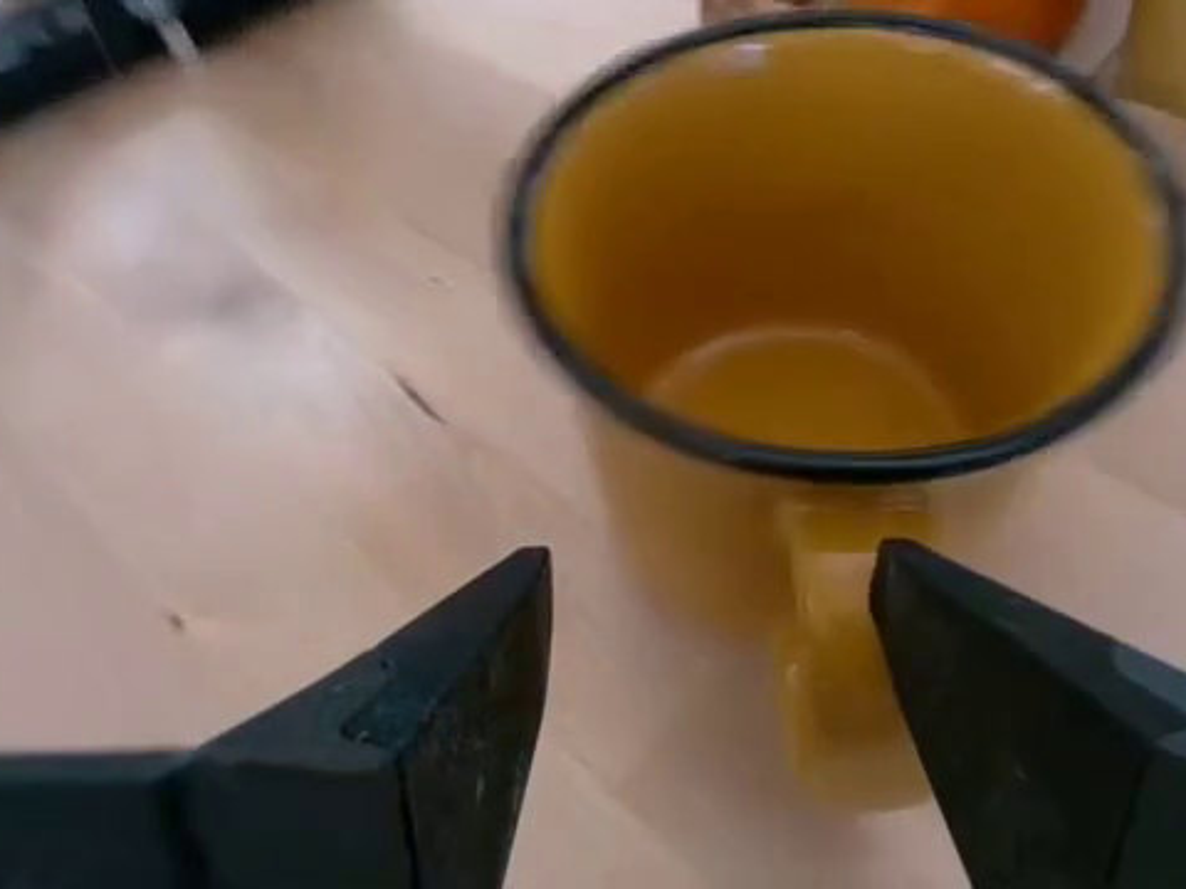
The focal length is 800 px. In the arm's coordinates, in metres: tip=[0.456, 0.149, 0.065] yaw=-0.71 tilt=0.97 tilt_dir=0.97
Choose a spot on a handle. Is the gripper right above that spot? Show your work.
Handle: pixel (846, 616)
Going straight down, the gripper lands at: (758, 737)
Error right in the image: about 0.015 m
Error up in the image: about -0.003 m
Image right, in the arm's axes = (cos(yaw), sin(yaw)) = (cos(-0.71), sin(-0.71)) = (0.758, -0.652)
Image up, in the arm's axes = (-sin(yaw), cos(yaw)) = (0.652, 0.758)
Move = error right * image right + error up * image up = 0.015 * (0.758, -0.652) + (-0.003) * (0.652, 0.758) = (0.009, -0.012) m
Target = tip + move = (0.456, 0.149) + (0.009, -0.012) = (0.465, 0.137) m
Distance to move = sqrt(0.009^2 + (-0.012)^2) = 0.015 m
Lined up (within 0.02 m)? 0.015 < 0.02, so yes
